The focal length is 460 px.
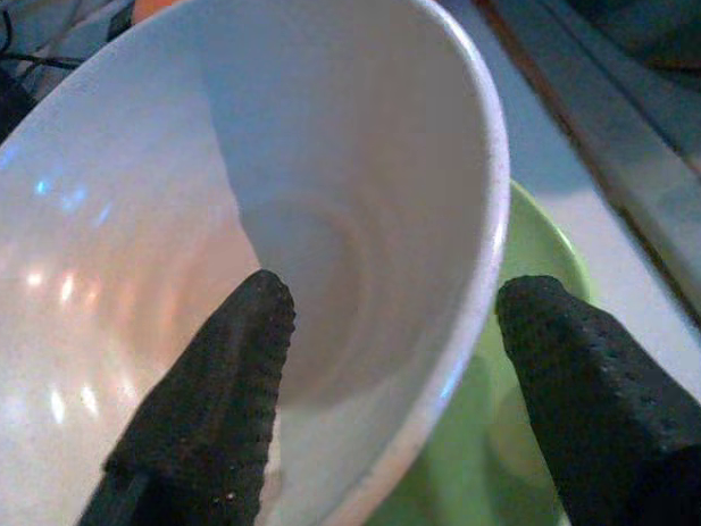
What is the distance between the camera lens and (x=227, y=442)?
62mm

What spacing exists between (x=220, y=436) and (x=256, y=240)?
10.9 cm

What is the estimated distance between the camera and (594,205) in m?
0.151

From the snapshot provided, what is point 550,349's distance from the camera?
78 mm

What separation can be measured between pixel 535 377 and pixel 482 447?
39 millimetres

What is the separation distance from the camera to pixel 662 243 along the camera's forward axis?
0.438ft

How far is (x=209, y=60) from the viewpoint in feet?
0.494

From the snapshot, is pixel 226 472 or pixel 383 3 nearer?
pixel 226 472

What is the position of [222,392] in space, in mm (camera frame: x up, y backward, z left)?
(-18, -64, 18)

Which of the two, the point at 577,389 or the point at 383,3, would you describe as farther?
the point at 383,3

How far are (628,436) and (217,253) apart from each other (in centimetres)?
13.9

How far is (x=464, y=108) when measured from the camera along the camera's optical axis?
0.090 m

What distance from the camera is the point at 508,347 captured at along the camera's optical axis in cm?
9.6

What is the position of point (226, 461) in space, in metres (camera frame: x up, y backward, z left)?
(-0.028, -0.063, 0.017)

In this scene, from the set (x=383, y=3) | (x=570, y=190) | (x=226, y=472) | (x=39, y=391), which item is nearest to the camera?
(x=226, y=472)

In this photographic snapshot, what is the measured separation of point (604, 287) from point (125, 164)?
0.532 feet

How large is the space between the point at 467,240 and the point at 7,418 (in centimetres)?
13.4

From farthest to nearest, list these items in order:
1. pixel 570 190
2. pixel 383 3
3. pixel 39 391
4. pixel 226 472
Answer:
pixel 570 190
pixel 39 391
pixel 383 3
pixel 226 472

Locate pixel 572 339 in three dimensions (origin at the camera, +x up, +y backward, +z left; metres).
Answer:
(-0.012, -0.071, -0.035)

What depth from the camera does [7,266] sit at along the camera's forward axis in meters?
0.142

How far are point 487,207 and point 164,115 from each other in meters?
0.128

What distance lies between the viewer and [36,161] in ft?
0.474

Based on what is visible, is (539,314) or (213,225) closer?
(539,314)
